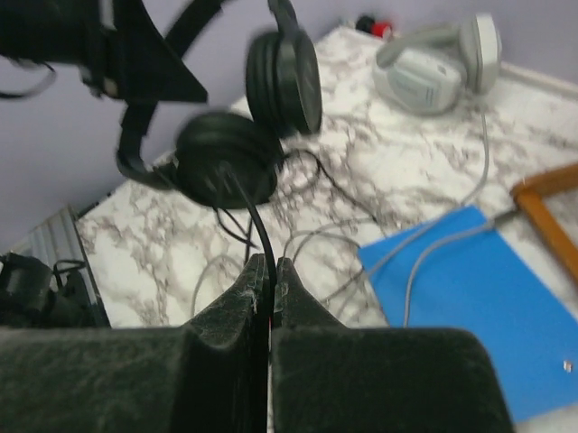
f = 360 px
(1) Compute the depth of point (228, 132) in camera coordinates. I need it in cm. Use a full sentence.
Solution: Point (228, 132) has a depth from the camera of 20.2 centimeters.
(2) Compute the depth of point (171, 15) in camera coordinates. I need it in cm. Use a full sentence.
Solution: Point (171, 15) has a depth from the camera of 63.7 centimeters.
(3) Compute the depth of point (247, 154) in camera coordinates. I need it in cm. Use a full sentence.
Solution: Point (247, 154) has a depth from the camera of 20.4 centimeters.
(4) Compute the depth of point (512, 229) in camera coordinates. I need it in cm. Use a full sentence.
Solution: Point (512, 229) has a depth from the camera of 41.3 centimeters.
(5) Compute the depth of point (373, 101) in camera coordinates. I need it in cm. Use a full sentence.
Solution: Point (373, 101) has a depth from the camera of 61.7 centimeters.
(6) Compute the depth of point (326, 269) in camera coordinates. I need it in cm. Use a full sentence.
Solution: Point (326, 269) has a depth from the camera of 46.2 centimeters.
